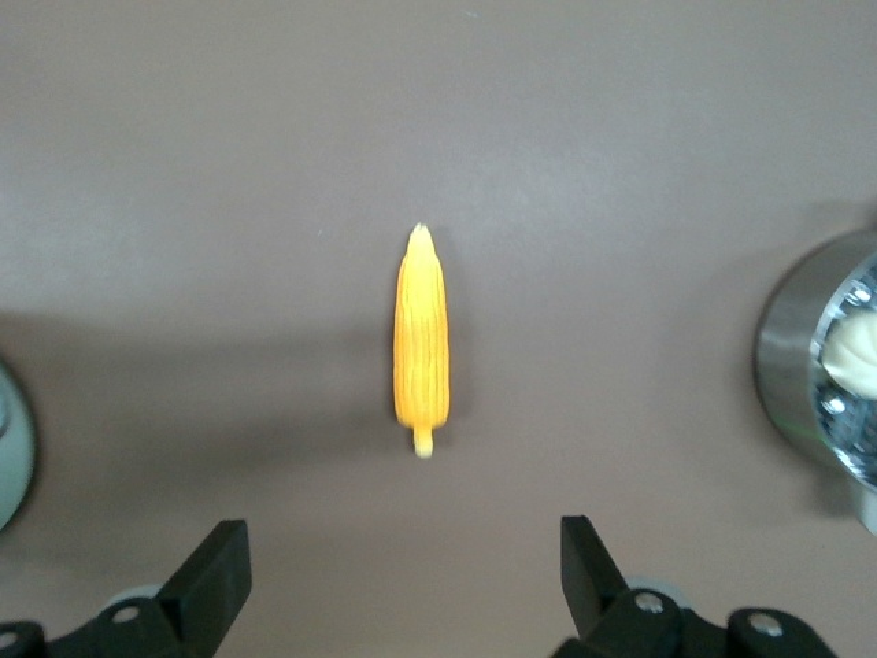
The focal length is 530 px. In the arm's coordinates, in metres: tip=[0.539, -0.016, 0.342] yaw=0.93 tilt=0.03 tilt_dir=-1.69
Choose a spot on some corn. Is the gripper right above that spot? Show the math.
Corn: at (421, 344)
Spot straight below the gripper: (434, 354)
Error right in the image ≈ -0.012 m
Error up in the image ≈ 0.009 m
Image right, in the arm's axes = (cos(yaw), sin(yaw)) = (cos(0.93), sin(0.93)) = (0.598, 0.802)
Image up, in the arm's axes = (-sin(yaw), cos(yaw)) = (-0.802, 0.598)
Move = error right × image right + error up × image up = -0.012 × (0.598, 0.802) + 0.009 × (-0.802, 0.598) = (-0.014, -0.004) m
Target = tip + move = (0.539, -0.016) + (-0.014, -0.004) = (0.525, -0.020) m
Length of the move = √((-0.014)² + (-0.004)²) = 0.015 m
Lined up (within 0.02 m)? 0.015 < 0.02, so yes
